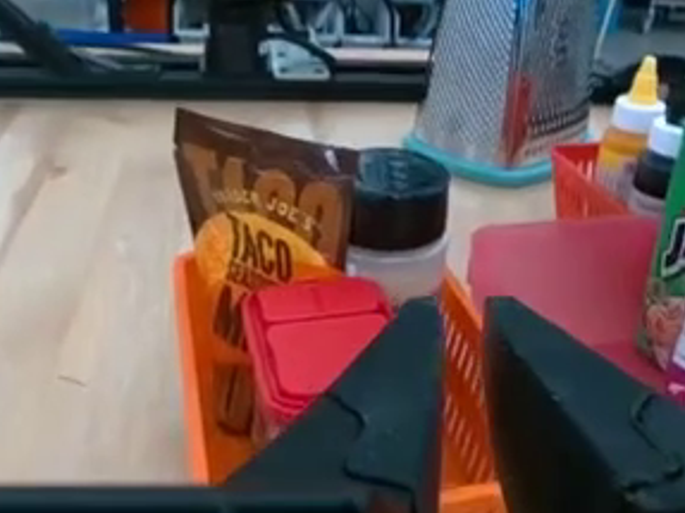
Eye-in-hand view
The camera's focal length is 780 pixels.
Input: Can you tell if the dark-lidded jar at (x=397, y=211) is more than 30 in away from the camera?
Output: no
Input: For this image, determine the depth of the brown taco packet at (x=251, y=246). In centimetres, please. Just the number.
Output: 29.5
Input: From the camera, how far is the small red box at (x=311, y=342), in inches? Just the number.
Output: 9.3
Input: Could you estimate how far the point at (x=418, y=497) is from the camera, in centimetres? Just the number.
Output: 6.2
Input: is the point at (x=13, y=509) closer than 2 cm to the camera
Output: no
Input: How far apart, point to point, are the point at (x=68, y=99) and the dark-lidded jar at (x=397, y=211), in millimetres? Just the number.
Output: 488
